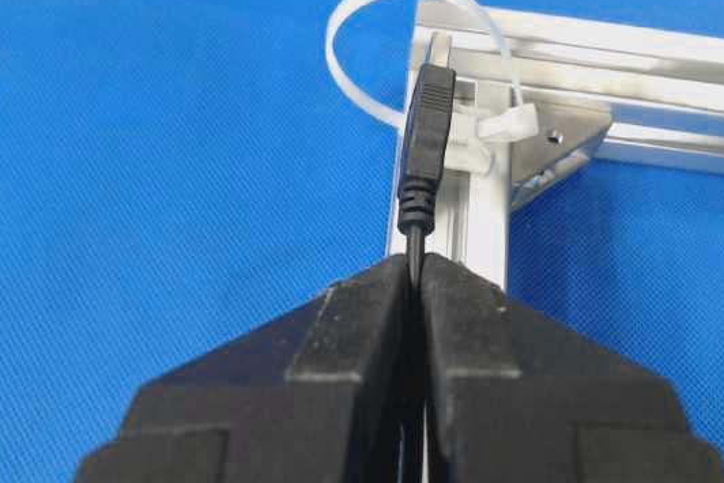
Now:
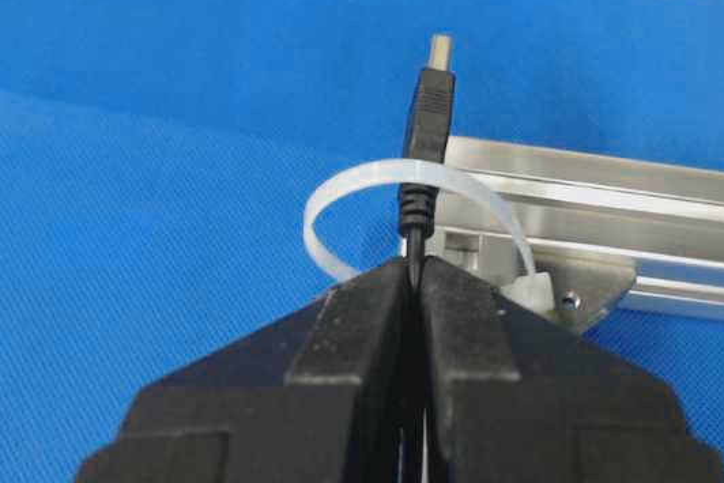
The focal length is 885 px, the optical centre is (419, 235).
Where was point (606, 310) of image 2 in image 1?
[585, 155]
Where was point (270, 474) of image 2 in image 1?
on the gripper
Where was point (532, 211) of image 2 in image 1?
[525, 63]
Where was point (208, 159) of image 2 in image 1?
[239, 29]
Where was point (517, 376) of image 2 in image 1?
on the gripper
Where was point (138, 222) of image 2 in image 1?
[178, 78]
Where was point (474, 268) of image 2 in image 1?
[472, 106]
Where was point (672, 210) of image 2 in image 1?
[648, 66]
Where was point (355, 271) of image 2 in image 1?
[370, 94]
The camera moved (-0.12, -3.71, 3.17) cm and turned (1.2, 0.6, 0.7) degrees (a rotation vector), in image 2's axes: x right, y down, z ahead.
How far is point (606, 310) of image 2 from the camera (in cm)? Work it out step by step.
Match in image 1: (585, 155)
Lens distortion: small
Corrected for the turn = (585, 155) rotated by (-1.2, -0.6, -0.7) degrees = (574, 172)
Shift in y = 172 - 310 = -138 px
Pixels from centre = 172 - 235 = -63 px
Depth = (focal length * move down - pixels from centre * move ahead) / shift = (885 * (-3.71) - (-63) * 3.17) / (-138) = (-3283.35 - (-199.71)) / (-138) = -3083.64 / (-138) = 22.3 cm
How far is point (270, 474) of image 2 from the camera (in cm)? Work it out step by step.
Match in image 1: it moves with the camera, so can't triangulate
Depth: about 7.8 cm
